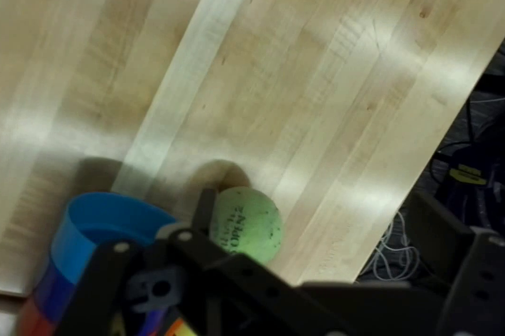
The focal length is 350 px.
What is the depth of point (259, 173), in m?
0.30
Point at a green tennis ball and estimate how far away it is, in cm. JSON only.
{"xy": [245, 231], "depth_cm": 25.1}
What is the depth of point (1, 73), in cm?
21.3
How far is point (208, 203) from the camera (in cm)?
14.1
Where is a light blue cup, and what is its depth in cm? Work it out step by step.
Position in the image: (106, 217)
Edge pixels: (51, 254), (145, 203)
Apparent size = sqrt((145 - 51)^2 + (254 - 203)^2) = 107 px
Real size ≈ 6.7 cm
Depth = focal length * real size / apparent size = 350 * 6.7 / 107 = 21.9 cm
